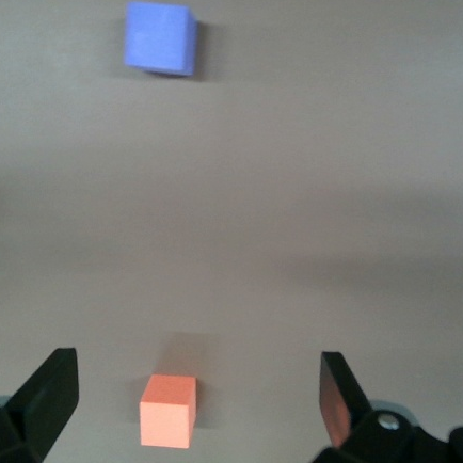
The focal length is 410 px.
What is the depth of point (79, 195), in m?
0.508
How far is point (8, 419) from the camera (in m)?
0.109
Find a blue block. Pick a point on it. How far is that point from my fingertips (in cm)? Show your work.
Where the fingertips would meet: at (202, 358), depth ≈ 16.4 cm
Blue block: at (159, 30), depth ≈ 40.5 cm
Ahead = object depth - fingertip depth = 40.5 - 16.4 = 24.1 cm
Right of the fingertips ≈ -5.9 cm
Down from the fingertips ≈ -23.5 cm
Total distance = √(ahead² + right² + down²) = √(24.1² + (-5.9)² + (-23.5)²) = 34.2 cm
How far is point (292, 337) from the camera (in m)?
0.534
